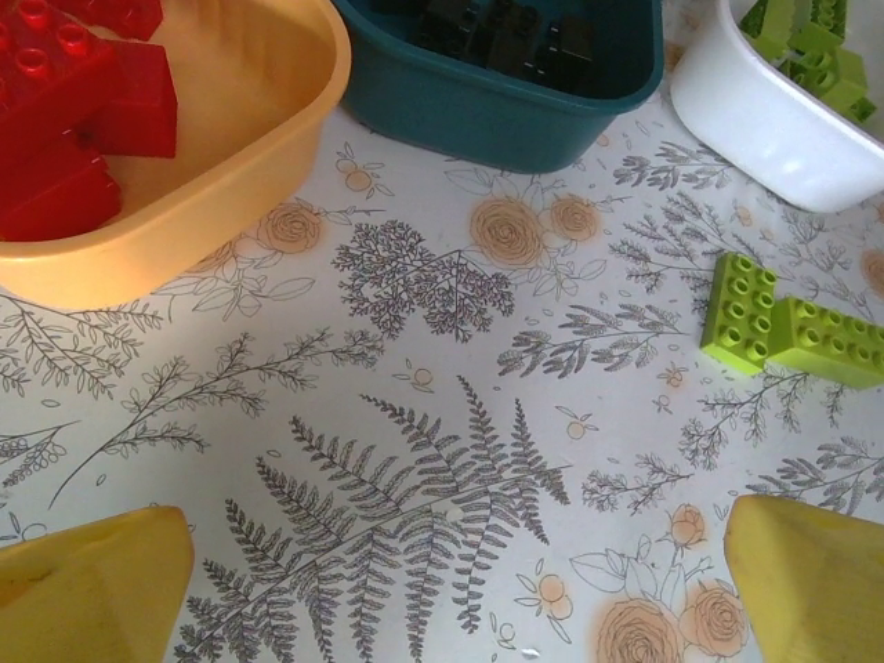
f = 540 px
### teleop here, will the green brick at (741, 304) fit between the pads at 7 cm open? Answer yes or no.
Yes.

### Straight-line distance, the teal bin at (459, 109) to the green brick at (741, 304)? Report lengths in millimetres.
175 mm.

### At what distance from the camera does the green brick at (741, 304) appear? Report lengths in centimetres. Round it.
28 cm.

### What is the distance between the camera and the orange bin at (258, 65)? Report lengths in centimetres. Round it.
25 cm.

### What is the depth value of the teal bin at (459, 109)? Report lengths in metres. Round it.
0.24 m.

